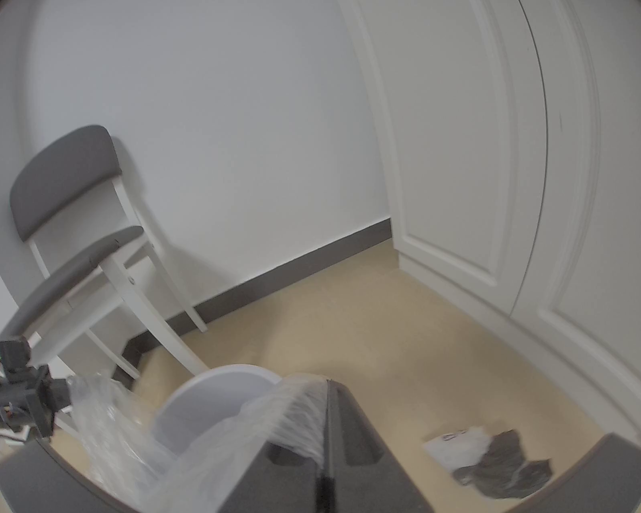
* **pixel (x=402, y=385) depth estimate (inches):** 14.1
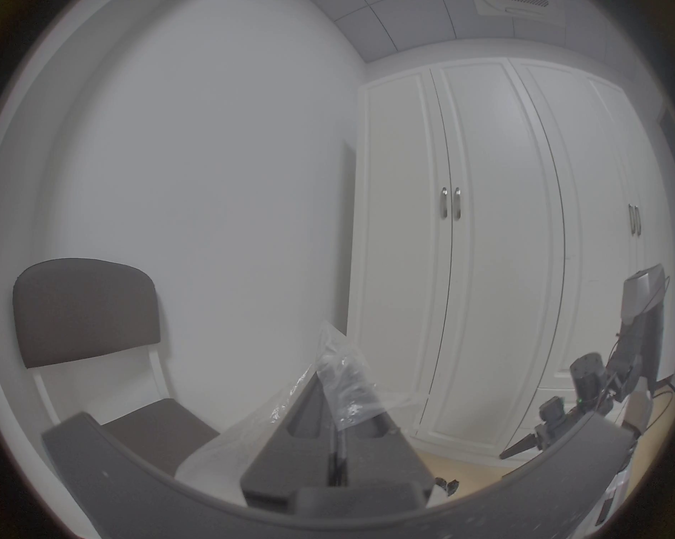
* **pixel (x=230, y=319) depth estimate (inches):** 22.4
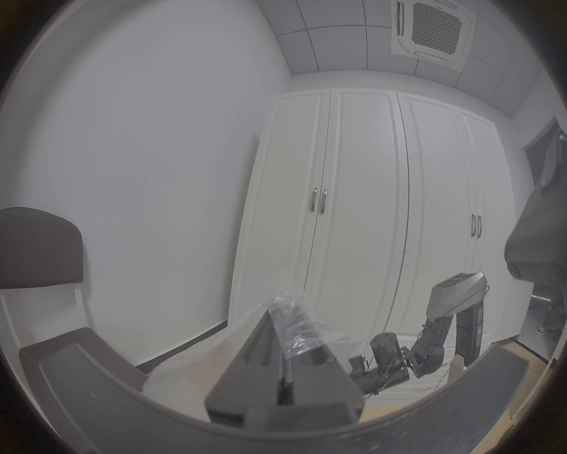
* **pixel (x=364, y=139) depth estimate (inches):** 24.5
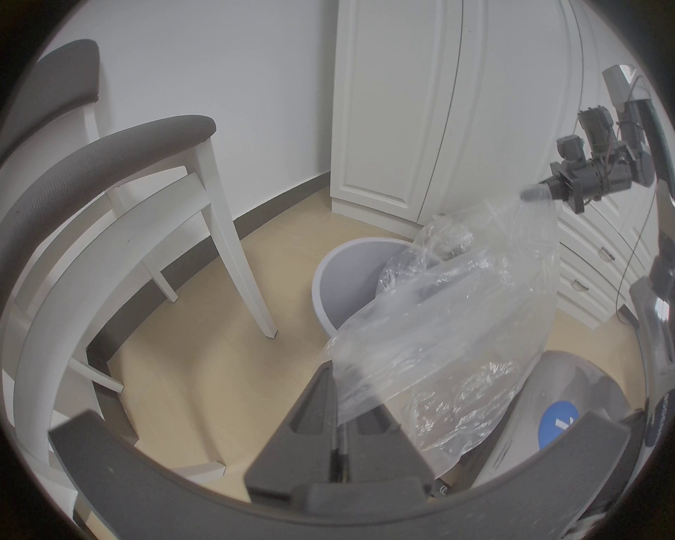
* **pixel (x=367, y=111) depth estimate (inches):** 19.3
